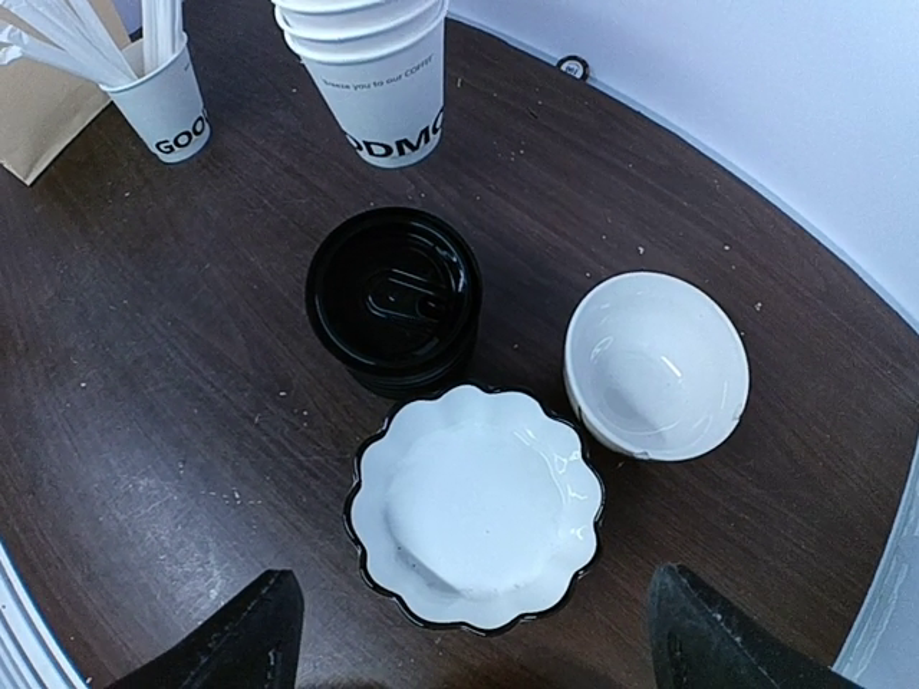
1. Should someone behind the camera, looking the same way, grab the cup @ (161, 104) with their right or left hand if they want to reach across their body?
right
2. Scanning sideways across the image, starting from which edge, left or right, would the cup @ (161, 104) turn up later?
right
